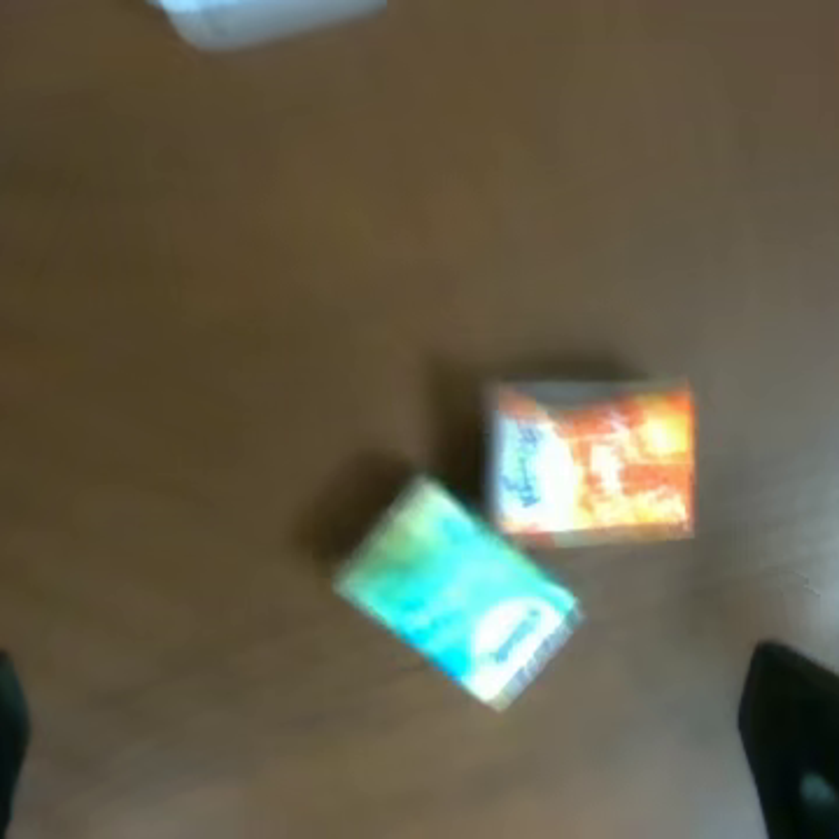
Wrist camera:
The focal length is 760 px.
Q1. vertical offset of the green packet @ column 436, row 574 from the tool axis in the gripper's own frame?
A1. down 0.099 metres

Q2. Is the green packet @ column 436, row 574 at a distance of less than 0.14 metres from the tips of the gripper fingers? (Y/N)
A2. N

